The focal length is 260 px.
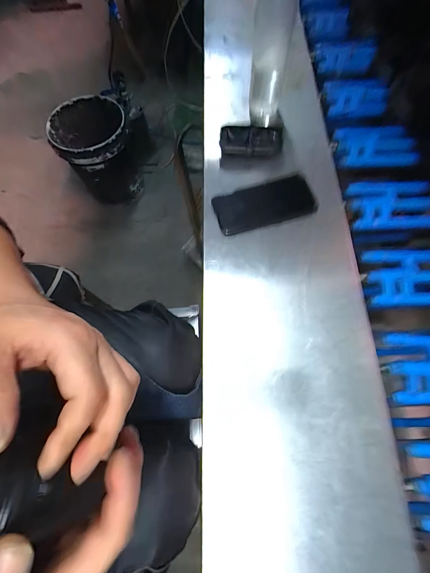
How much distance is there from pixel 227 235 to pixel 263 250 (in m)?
0.062

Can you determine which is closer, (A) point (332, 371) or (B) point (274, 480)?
(B) point (274, 480)

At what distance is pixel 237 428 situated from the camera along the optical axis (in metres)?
0.335

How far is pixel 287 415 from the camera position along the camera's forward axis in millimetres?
330

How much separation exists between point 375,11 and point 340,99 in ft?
1.102

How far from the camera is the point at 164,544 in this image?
25.6 centimetres

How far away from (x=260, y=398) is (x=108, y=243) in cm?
118.3

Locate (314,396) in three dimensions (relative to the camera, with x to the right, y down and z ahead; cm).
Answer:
(12.8, 14.2, 33.1)

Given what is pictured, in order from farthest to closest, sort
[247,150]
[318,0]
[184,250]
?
1. [184,250]
2. [318,0]
3. [247,150]

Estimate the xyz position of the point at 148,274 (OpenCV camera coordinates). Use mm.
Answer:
(-324, -59, 1245)

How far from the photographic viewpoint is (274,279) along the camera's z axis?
384 millimetres

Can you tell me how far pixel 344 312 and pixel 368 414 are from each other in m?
0.131

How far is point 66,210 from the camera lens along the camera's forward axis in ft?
4.324

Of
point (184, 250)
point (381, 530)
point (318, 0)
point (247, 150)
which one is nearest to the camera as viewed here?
point (381, 530)

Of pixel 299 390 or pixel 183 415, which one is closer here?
pixel 183 415

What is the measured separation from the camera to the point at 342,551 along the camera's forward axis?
27.4 centimetres

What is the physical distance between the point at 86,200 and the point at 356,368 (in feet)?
4.756

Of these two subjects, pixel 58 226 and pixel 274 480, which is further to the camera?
pixel 58 226

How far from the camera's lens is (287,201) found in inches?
16.48

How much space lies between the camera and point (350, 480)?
29.7cm

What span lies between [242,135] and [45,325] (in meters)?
0.450

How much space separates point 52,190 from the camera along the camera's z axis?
137.9cm

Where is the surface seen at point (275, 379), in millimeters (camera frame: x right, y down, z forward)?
(82, 126, 349)
